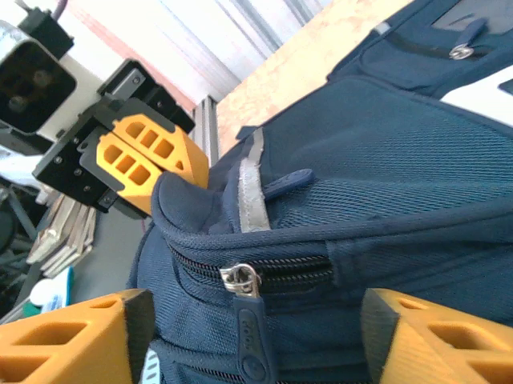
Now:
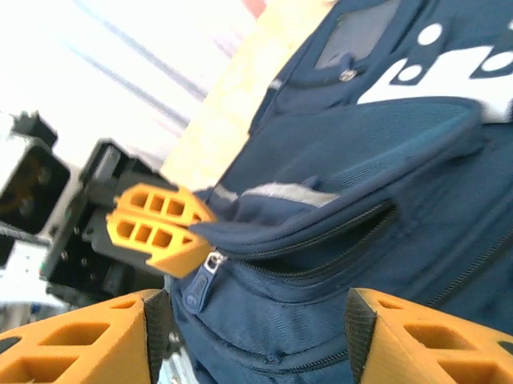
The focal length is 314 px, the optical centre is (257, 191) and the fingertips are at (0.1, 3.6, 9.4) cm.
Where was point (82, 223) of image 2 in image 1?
[81, 136]
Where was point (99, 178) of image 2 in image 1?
[115, 96]
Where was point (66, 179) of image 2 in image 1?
[71, 88]
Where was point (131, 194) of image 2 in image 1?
[129, 122]
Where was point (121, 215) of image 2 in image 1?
[113, 140]
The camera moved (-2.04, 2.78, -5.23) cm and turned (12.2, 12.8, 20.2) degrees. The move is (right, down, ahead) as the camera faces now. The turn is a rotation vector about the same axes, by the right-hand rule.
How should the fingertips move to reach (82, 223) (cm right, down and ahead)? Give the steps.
In image 1: (81, 136)
Lens distortion: small
With the camera's turn undone = (81, 136) rotated by (-12.2, -12.8, -20.2) degrees = (-25, 288)
Shift in x = -25 - 82 = -107 px
Pixels from centre = -25 - 257 = -282 px
Depth = (focal length * move right - pixels from centre * move ahead) / shift = (314 * (-2.04) - (-282) * (-5.23)) / (-107) = (-640.56 - 1474.86) / (-107) = -2115.42 / (-107) = 19.8 cm
Right of the camera ≈ -11.2 cm
Down from the camera ≈ 2.1 cm
Offset = (right, down, depth) - fingertips = (-11.2, 2.1, 19.8) - (0.1, 3.6, 9.4) = (-11.3, -1.5, 10.4) cm
Between the fingers? no
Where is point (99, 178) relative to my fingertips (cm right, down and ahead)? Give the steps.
In image 1: (115, 96)
Lens distortion: small
With the camera's turn undone = (115, 96) rotated by (-12.2, -12.8, -20.2) degrees = (9, 230)
Shift in x = 9 - 99 = -90 px
Pixels from centre = 9 - 257 = -248 px
Depth = (focal length * move right - pixels from centre * move ahead) / shift = (314 * (-2.04) - (-248) * (-5.23)) / (-90) = (-640.56 - 1297.04) / (-90) = -1937.6 / (-90) = 21.5 cm
Right of the camera = (x - centre x) * depth / focal length = (99 - 257) * 21.5 / 314 = -10.8 cm
Down from the camera = (y - centre y) * depth / focal length = (178 - 191) * 21.5 / 314 = -0.9 cm
Offset = (right, down, depth) - fingertips = (-10.8, -0.9, 21.5) - (0.1, 3.6, 9.4) = (-10.9, -4.5, 12.1) cm
Between the fingers? no
